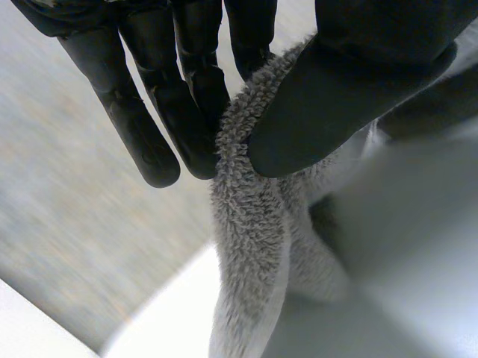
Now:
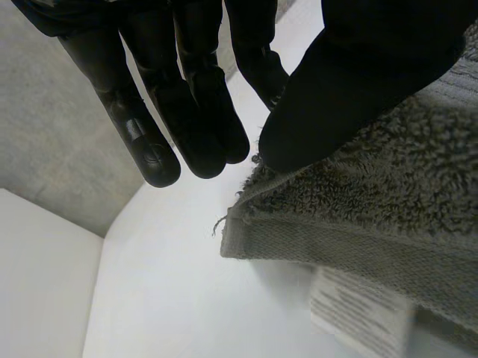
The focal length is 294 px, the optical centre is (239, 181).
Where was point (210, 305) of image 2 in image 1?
out of view
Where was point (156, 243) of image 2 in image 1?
out of view
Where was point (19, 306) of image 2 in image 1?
out of view
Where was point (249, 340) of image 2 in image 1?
out of view
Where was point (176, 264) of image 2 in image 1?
out of view
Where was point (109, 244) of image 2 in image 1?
out of view
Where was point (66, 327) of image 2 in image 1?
out of view
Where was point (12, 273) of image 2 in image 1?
out of view
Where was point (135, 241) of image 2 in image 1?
out of view
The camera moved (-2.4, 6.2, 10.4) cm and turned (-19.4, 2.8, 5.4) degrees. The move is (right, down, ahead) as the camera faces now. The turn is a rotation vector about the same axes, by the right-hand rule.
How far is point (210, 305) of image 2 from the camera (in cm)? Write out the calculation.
Same point in image 1: out of view, so can't triangulate
Estimated depth: about 22.2 cm
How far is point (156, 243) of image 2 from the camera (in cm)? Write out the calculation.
Same point in image 1: out of view, so can't triangulate
Estimated depth: about 36.5 cm
